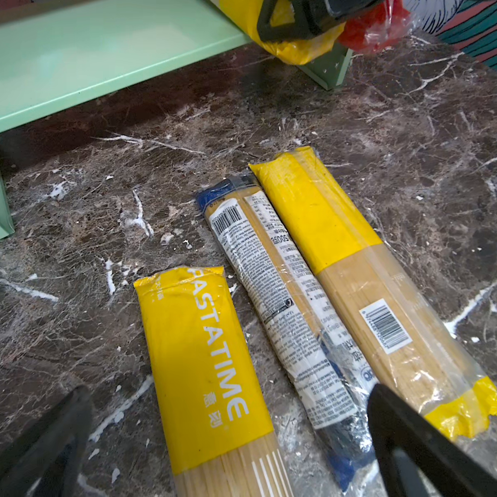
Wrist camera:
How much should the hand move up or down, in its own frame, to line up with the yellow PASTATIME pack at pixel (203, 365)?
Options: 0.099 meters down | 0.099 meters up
0.099 meters down
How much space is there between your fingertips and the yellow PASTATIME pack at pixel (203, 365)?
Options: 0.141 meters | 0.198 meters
0.141 meters
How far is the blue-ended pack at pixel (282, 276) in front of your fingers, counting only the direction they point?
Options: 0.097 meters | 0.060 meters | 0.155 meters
0.155 meters
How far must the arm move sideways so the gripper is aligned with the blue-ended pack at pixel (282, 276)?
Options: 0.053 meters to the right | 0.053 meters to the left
0.053 meters to the right
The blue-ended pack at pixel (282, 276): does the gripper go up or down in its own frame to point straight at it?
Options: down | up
down
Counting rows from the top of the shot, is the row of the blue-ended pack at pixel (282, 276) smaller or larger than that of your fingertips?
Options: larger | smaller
smaller
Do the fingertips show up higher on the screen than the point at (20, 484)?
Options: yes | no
yes
